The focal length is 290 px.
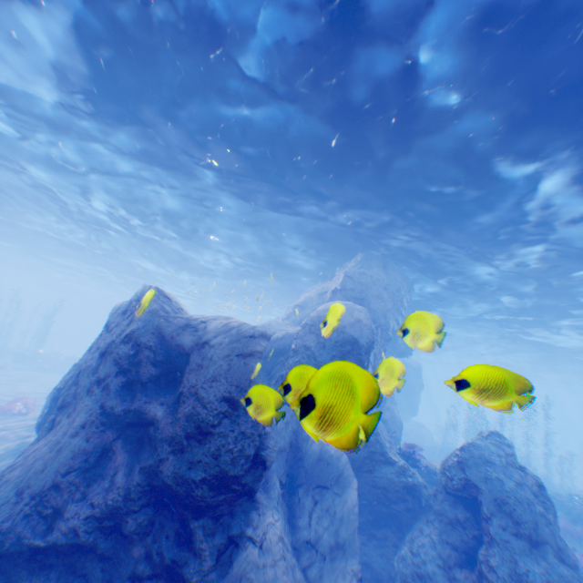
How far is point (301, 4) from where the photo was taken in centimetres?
601

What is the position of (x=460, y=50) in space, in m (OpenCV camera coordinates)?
(3.59, -5.12, 6.20)

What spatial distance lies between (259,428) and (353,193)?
928 centimetres

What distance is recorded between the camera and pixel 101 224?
21094mm

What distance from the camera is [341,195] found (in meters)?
11.8

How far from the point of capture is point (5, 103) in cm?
1085

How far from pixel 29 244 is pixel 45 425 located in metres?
34.0

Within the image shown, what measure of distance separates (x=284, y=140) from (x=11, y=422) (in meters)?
18.1

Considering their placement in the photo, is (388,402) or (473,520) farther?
(388,402)

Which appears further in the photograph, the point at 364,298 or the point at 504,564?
the point at 364,298

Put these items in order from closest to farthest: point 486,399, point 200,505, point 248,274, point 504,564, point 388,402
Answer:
point 486,399 < point 200,505 < point 504,564 < point 388,402 < point 248,274

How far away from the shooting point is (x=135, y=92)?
9086mm

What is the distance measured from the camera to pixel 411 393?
105 feet

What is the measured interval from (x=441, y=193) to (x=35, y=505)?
44.5ft

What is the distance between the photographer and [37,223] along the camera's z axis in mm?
24125

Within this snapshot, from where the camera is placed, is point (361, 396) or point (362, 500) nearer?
point (361, 396)

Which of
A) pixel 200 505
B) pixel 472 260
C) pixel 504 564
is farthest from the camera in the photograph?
pixel 472 260

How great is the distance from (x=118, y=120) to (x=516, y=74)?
11904 mm

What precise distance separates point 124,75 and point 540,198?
13.6 m

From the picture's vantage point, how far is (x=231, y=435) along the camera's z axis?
18.1ft

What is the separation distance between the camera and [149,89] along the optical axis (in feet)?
29.1

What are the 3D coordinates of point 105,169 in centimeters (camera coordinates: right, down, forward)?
(-884, -577, 1383)

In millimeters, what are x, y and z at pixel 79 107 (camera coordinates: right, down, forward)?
(-7447, -6454, 10250)
